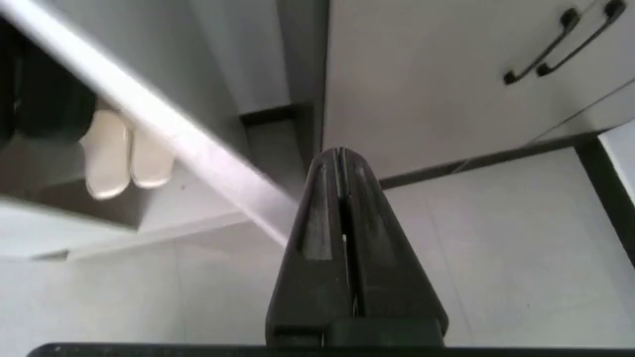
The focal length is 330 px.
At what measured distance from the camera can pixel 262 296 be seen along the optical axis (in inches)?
36.83

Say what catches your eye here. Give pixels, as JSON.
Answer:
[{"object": "cream slippers", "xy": [119, 159]}]
